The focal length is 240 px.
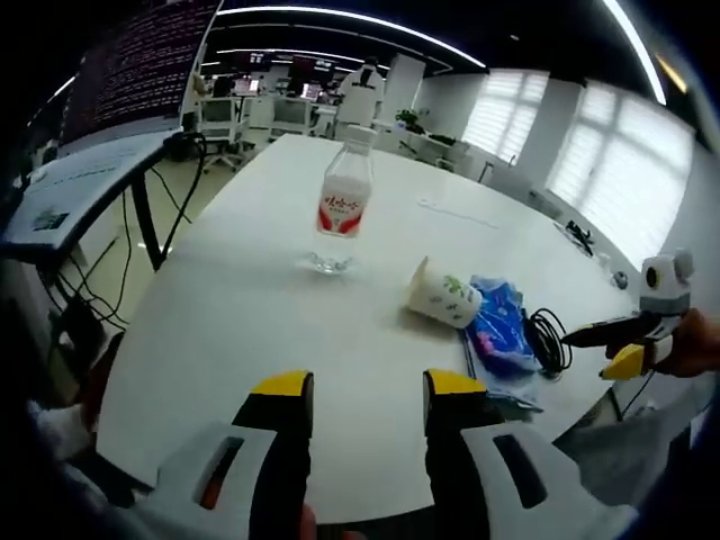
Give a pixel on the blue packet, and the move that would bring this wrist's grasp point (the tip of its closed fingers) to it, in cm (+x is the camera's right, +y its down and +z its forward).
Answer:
[495, 330], offset (16.2, 2.6, 13.8)

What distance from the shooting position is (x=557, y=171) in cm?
213.1

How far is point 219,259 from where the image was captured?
0.874ft

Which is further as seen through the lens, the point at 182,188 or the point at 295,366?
the point at 182,188

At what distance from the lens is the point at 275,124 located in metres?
2.133

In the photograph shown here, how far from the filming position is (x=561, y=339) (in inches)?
11.77

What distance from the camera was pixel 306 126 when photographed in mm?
2197

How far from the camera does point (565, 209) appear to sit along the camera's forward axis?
2.067 meters

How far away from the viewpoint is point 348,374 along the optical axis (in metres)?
0.206

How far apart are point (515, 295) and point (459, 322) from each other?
0.156m

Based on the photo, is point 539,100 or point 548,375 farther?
point 539,100

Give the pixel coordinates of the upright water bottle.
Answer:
(341, 204)

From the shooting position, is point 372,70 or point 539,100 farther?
point 539,100

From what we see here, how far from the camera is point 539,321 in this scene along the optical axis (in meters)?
0.316

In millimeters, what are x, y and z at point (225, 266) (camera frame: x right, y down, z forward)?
(-179, -4, 261)

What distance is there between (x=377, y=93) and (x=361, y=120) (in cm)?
39.0

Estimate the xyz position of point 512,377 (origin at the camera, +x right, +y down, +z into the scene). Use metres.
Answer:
(0.174, 0.131, 0.228)

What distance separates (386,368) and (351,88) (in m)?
2.851

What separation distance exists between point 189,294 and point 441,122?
20.390ft
